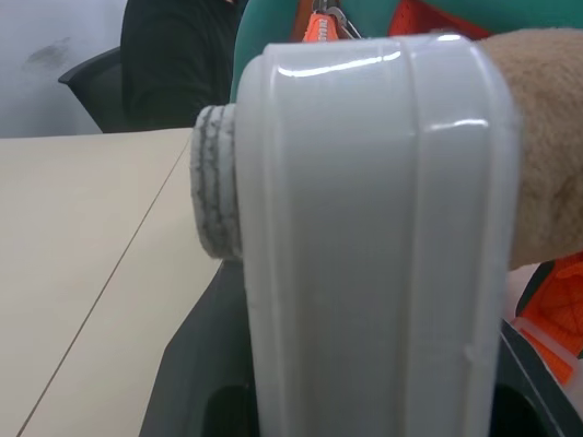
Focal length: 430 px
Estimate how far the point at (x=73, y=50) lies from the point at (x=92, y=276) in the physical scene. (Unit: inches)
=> 28.7in
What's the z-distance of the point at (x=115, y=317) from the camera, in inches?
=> 13.4in
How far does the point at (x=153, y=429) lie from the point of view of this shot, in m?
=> 0.055m
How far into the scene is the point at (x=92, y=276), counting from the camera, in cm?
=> 38.2cm
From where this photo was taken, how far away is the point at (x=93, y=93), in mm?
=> 780mm
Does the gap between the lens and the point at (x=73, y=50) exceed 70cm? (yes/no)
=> yes
